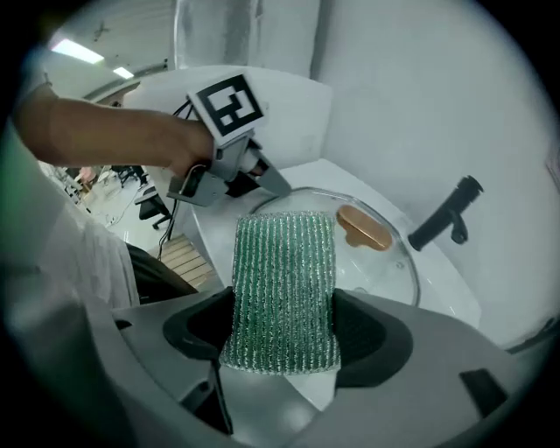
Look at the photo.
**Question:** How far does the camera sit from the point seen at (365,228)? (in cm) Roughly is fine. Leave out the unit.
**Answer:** 13

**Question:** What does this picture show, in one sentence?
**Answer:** A gripper holds a green and silver scrubbing pad over a white surface with a round clear lid on it, while a person at the left holds another gripper device.

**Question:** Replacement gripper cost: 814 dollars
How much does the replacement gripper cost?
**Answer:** The replacement gripper costs 814 dollars.

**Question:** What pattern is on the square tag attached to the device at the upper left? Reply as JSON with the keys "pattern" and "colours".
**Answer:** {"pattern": "blocky square fiducial marker", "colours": ["black", "white"]}

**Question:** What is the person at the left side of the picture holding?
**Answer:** A gripper device with a marker

